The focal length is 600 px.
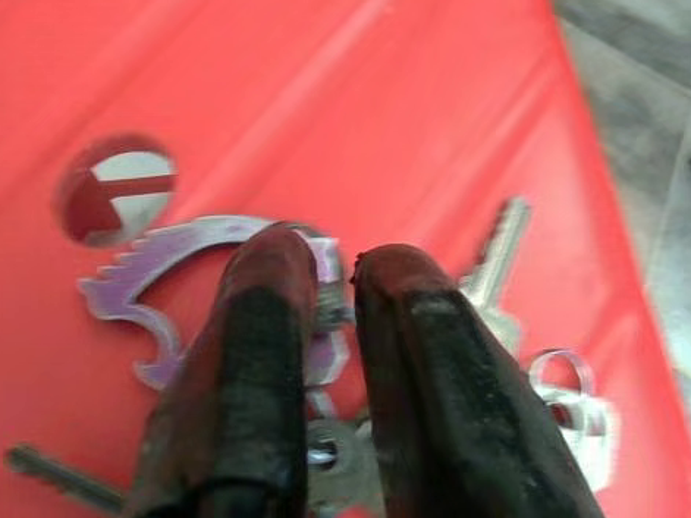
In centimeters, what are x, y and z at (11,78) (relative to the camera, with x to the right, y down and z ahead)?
(-8.0, -4.3, 13.6)

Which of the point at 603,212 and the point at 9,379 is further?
the point at 603,212

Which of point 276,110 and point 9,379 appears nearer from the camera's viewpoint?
point 9,379

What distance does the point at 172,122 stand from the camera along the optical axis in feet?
0.449

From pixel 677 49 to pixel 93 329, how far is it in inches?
30.57

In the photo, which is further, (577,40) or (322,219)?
(577,40)

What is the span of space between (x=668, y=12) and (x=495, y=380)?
0.816 metres

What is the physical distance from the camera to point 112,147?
13.3cm

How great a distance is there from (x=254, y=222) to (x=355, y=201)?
2.4cm

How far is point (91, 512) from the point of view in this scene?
10.4 cm

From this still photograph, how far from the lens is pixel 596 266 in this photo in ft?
0.459

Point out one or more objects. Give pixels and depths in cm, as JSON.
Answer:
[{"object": "purple toothed tag", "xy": [140, 267], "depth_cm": 12.2}]

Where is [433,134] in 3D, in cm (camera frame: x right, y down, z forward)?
(2.1, -3.0, 14.5)

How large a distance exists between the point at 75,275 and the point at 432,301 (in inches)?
3.32

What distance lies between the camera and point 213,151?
136 millimetres

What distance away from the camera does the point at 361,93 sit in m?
0.145

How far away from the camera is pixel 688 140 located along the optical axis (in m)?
0.668

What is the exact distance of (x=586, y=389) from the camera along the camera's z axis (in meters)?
0.132
